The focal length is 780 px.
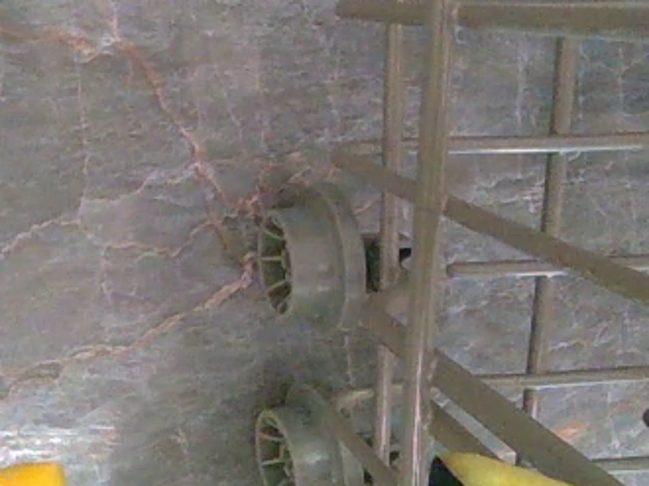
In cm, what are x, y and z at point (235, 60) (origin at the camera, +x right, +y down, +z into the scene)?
(-2.2, -4.4, 18.3)

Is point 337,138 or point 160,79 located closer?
point 160,79

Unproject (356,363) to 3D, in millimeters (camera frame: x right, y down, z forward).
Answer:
(9, 34, 223)

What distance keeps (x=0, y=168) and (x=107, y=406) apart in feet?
0.22

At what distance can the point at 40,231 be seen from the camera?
0.571 ft

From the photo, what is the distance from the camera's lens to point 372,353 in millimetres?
224

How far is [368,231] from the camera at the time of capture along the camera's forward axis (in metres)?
0.21

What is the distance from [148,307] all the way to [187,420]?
1.36 inches

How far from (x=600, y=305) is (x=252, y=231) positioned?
0.404ft

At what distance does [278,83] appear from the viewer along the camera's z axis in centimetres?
19.0

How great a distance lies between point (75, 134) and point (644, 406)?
0.696ft

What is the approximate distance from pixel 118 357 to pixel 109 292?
1.8cm

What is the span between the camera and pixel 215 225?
0.632 feet

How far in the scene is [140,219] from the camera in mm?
184

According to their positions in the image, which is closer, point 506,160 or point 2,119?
point 2,119

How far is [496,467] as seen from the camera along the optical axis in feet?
0.29

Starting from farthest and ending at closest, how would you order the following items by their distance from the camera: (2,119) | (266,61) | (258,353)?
(258,353), (266,61), (2,119)

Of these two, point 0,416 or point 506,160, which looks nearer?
point 0,416

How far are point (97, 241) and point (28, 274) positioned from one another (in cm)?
1.8

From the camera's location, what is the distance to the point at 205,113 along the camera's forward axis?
18.4 centimetres

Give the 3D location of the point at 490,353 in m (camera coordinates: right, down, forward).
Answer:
(0.050, 0.033, 0.243)

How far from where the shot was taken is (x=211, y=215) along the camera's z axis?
192 millimetres

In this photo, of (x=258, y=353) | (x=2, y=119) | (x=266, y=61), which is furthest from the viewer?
(x=258, y=353)
